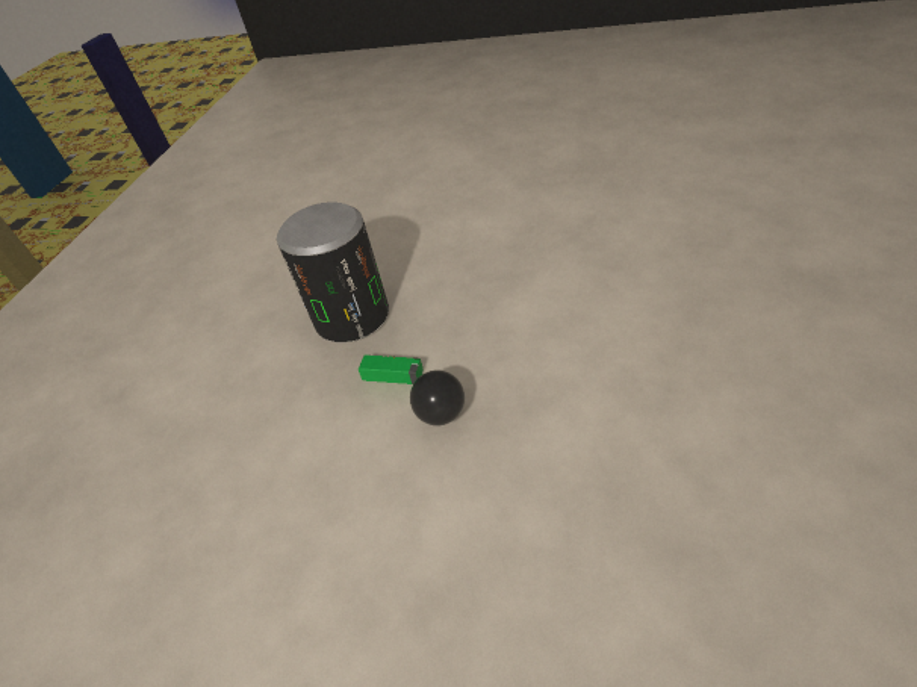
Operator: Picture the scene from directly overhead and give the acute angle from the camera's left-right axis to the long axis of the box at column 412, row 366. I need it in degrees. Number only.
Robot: 11
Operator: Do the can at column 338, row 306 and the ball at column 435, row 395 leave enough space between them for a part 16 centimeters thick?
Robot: No.
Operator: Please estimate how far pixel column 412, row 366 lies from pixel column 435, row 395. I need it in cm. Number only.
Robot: 6
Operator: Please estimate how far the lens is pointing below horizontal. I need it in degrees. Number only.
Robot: 46
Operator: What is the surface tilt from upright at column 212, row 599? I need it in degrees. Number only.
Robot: 90
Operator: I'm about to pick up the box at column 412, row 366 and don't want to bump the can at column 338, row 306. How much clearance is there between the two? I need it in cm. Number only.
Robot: 3
